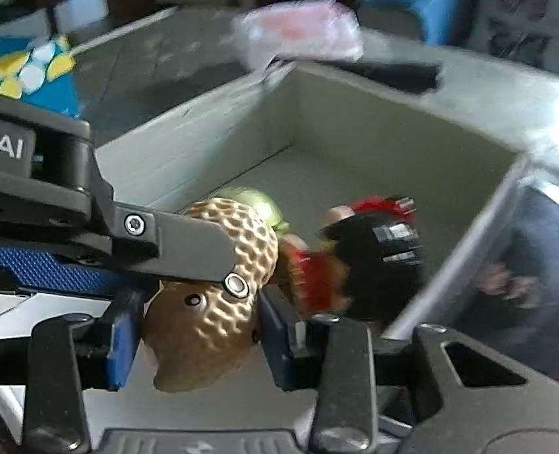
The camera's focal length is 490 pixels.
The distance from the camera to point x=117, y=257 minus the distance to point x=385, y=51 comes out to -0.42 m.
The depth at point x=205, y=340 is 0.13 m.
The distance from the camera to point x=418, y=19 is 1.13 m.
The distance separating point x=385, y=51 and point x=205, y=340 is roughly 0.50 m.
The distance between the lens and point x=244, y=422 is 0.21 m.
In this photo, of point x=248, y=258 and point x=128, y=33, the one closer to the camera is point x=248, y=258.
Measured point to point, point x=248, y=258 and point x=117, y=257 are 0.04 m apart.
